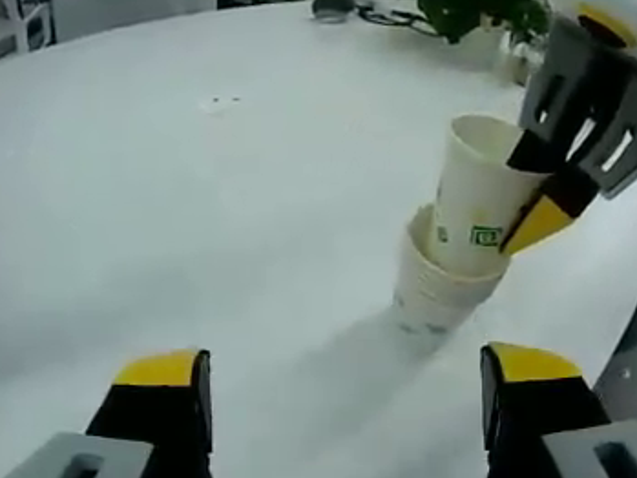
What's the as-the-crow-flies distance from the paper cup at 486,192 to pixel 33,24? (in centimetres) Around 228.9 centimetres.
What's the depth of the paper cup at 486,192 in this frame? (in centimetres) Around 20.0 centimetres.
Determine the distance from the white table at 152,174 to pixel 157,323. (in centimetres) Around 21.2 centimetres.
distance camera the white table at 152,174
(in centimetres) Around 44.2 centimetres.
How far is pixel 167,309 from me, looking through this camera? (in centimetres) Around 32.0 centimetres.
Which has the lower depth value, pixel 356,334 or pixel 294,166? Pixel 356,334.
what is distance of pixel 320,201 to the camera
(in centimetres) Around 43.0 centimetres.
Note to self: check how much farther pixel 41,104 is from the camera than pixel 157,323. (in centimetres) Around 24.5 centimetres.
